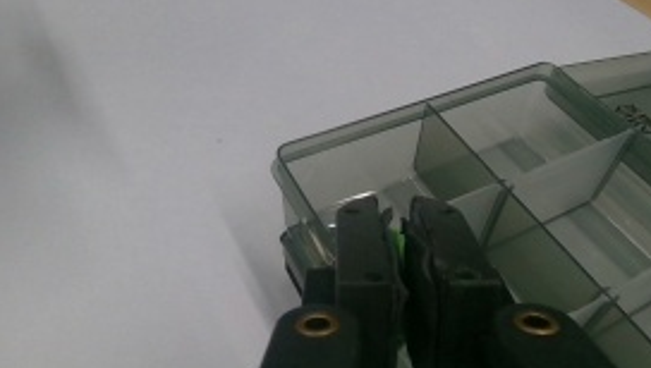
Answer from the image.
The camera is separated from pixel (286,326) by 7 cm.
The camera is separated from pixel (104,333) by 18 cm.
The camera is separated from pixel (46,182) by 23 cm.
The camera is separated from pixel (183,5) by 32 cm.
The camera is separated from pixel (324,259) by 16 cm.
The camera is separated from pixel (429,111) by 20 cm.
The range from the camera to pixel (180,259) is 20 cm.
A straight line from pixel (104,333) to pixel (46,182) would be 8 cm long.
